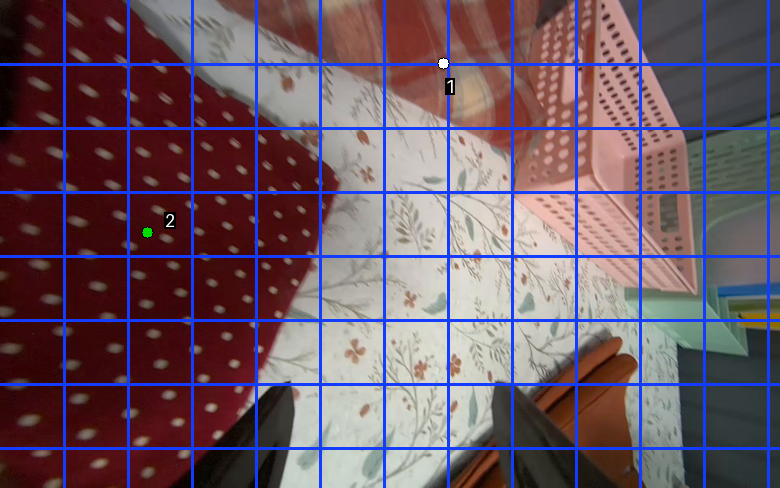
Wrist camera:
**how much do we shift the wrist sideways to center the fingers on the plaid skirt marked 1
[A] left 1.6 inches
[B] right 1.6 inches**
B

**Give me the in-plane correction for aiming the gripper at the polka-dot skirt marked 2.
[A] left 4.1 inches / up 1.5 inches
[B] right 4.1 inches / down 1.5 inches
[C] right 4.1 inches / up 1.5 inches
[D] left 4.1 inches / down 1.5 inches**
A

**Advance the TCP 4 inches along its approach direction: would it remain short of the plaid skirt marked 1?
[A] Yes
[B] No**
A

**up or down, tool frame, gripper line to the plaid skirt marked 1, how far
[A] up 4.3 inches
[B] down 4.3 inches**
A

